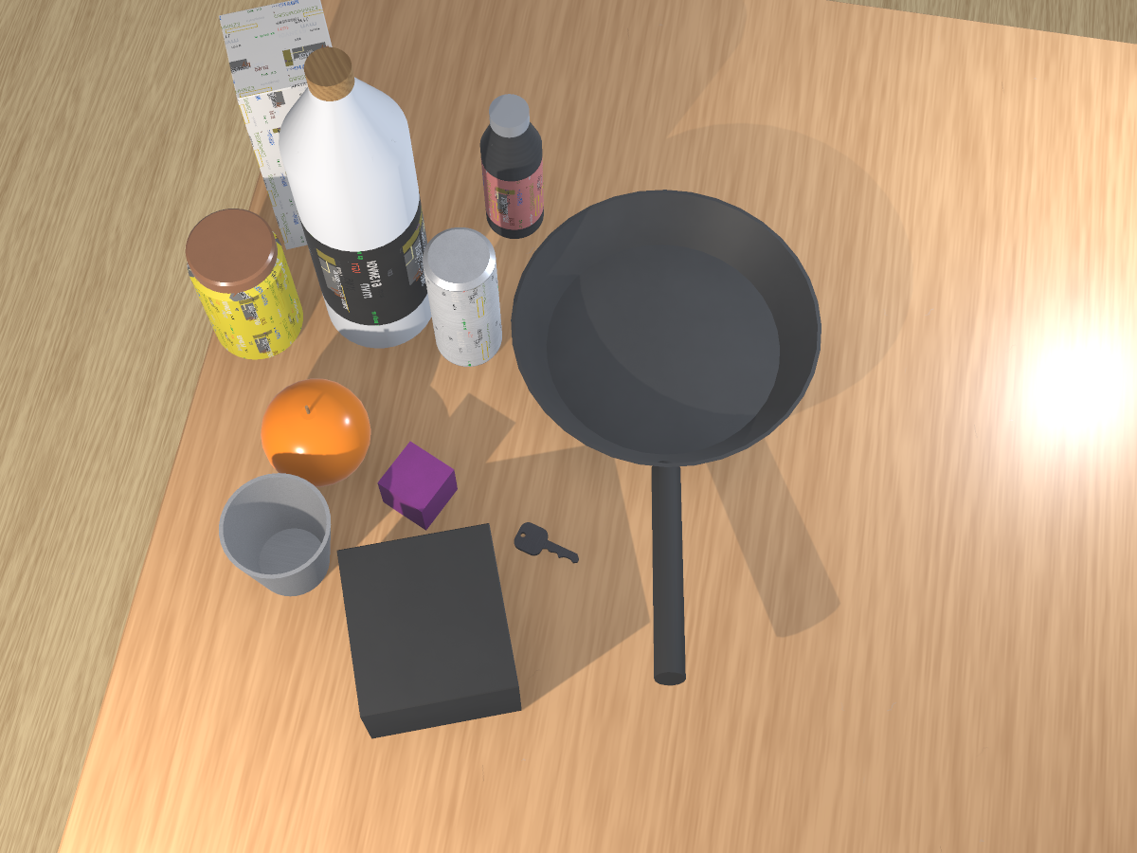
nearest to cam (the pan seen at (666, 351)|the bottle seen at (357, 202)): The bottle
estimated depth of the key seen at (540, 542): 1.19 metres
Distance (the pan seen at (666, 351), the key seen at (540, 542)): 0.19 metres
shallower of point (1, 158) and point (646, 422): Point (646, 422)
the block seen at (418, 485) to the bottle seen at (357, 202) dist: 0.23 metres
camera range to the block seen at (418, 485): 1.16 metres
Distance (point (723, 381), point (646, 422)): 0.07 metres
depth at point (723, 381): 1.24 metres
